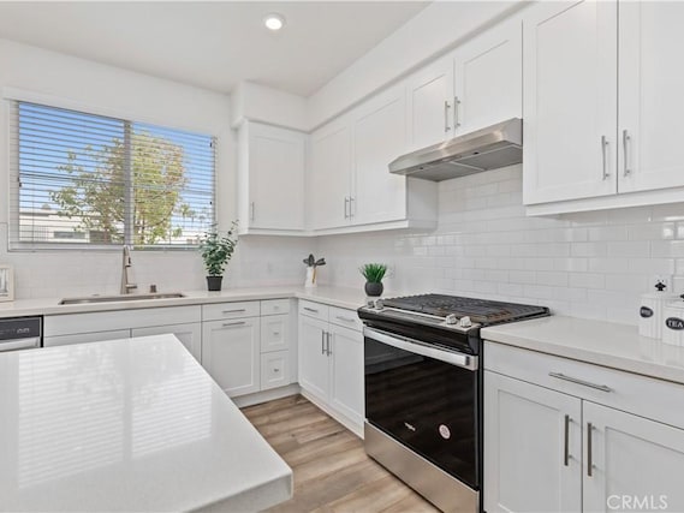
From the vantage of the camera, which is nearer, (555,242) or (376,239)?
(555,242)

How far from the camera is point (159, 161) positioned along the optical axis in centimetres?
321

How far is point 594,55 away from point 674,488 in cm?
159

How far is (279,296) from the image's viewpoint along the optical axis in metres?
3.08

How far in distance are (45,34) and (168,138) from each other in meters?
1.04

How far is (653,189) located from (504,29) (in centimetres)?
107

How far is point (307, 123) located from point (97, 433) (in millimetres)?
3282

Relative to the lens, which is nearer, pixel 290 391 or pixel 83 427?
pixel 83 427

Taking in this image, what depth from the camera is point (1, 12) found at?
230 centimetres

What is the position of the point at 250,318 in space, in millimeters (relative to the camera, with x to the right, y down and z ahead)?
(-732, 498, 2966)

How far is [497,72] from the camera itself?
1.97 metres

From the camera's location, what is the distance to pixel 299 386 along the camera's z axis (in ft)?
10.6

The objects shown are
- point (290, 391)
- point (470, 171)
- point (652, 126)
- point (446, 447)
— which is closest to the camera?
point (652, 126)

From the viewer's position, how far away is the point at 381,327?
2.13m

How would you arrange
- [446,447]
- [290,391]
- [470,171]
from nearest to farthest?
[446,447] < [470,171] < [290,391]

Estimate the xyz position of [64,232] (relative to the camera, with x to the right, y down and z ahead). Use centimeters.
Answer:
(-213, -18, 279)

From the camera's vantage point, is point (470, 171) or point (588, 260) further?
point (470, 171)

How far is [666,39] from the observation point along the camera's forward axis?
4.65ft

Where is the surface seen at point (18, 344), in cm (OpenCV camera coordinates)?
(-188, 51, 210)

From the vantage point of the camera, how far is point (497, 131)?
1810 mm

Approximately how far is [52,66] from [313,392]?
10.4 ft

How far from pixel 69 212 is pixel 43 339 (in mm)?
1090

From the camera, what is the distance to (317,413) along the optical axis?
2.87 meters
